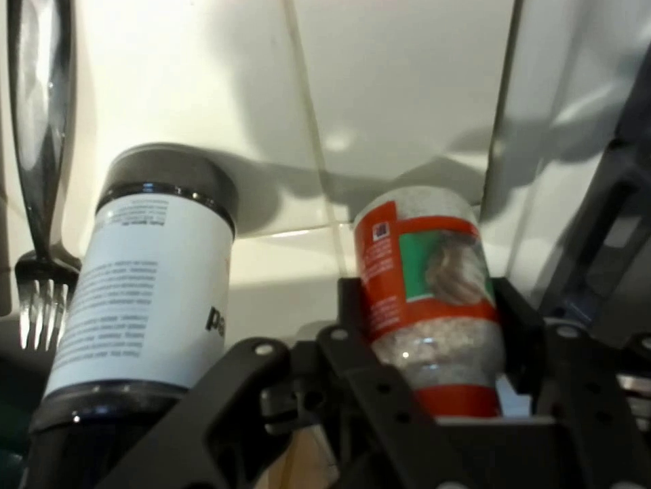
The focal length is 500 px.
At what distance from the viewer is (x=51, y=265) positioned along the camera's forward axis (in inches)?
7.75

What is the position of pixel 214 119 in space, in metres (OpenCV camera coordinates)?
(-0.035, -0.039, 0.157)

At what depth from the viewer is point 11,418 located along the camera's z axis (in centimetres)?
26.2

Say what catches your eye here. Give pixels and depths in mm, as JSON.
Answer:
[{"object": "orange bottle", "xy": [430, 302], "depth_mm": 139}, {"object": "jar", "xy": [142, 292], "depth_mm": 125}, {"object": "tiled table", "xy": [400, 89], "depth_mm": 151}, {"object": "fork", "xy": [41, 183], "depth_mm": 161}]

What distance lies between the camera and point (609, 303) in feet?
0.712

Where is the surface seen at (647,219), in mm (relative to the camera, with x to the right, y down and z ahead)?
(122, -10, 186)

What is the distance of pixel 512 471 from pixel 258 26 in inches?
4.70

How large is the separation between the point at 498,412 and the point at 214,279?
8.6 centimetres

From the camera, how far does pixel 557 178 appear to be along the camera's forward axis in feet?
0.642

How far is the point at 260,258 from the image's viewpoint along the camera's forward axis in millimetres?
217

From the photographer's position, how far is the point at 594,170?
0.195 m

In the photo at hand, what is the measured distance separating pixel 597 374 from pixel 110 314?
0.109 m

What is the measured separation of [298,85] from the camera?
148 millimetres

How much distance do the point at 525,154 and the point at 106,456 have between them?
0.162 m

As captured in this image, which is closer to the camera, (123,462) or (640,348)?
(123,462)

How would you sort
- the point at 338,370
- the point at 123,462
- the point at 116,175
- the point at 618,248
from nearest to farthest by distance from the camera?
1. the point at 123,462
2. the point at 338,370
3. the point at 116,175
4. the point at 618,248

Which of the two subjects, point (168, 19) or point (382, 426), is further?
point (168, 19)

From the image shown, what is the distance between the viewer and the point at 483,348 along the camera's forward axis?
0.439 ft
